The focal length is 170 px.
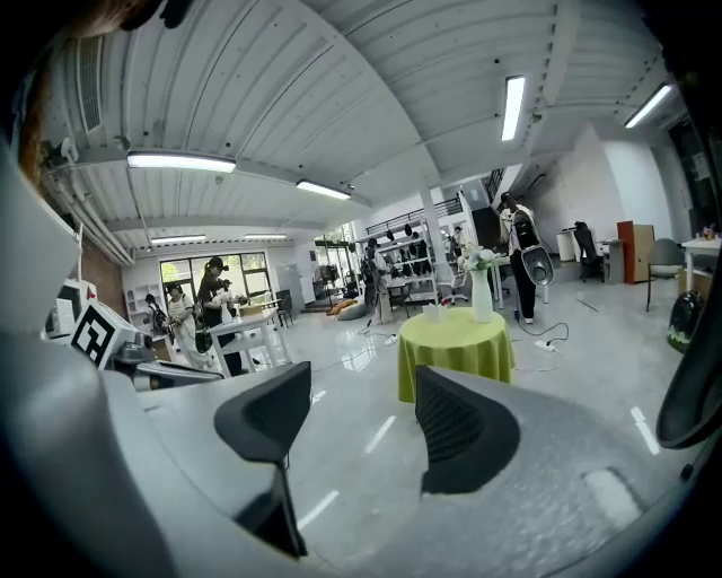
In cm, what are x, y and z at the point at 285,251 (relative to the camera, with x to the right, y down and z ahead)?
(-255.5, -110.1, 535.8)

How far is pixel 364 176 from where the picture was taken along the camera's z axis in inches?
117.55

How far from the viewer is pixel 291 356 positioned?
228.0cm

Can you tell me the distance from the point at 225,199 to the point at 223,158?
147.5 cm

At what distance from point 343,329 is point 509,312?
2768mm

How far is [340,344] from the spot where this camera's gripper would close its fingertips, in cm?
246.5

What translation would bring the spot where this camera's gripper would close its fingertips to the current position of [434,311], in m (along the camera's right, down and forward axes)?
(0.360, 0.078, 0.679)

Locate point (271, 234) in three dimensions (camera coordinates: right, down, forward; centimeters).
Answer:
(-237.8, -130.2, 404.5)

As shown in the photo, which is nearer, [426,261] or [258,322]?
[258,322]

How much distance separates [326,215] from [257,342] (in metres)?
3.971

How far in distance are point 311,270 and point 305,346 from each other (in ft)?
10.206

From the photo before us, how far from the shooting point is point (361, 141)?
6.566 ft

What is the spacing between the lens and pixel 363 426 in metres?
0.918

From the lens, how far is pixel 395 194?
389.2cm

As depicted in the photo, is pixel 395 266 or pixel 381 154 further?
pixel 395 266

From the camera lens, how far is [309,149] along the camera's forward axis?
194.9 centimetres

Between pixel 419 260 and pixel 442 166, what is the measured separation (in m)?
2.077

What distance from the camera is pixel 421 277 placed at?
3.373 m

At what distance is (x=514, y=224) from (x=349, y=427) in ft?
8.574

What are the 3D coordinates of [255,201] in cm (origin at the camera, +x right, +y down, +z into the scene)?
(-210.6, -162.8, 284.2)

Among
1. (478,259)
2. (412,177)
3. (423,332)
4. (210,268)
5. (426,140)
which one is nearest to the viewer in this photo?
(478,259)

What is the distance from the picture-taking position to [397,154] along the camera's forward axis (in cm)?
233.5

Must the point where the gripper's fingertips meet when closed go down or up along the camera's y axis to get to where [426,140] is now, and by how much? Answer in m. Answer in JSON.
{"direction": "up", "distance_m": 2.077}

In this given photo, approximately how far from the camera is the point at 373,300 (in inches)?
112.52

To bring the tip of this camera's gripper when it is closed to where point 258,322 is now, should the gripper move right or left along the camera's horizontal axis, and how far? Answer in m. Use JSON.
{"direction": "left", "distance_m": 0.903}

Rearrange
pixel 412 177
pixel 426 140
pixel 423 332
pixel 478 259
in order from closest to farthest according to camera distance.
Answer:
pixel 478 259 → pixel 423 332 → pixel 426 140 → pixel 412 177
